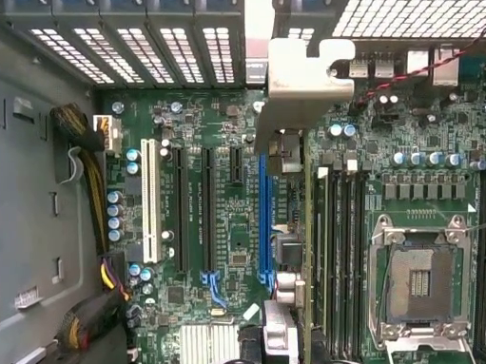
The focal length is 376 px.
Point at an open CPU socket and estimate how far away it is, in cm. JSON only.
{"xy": [419, 283], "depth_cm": 27.9}
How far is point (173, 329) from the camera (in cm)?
27.9
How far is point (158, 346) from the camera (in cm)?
27.9
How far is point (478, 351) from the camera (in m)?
0.280
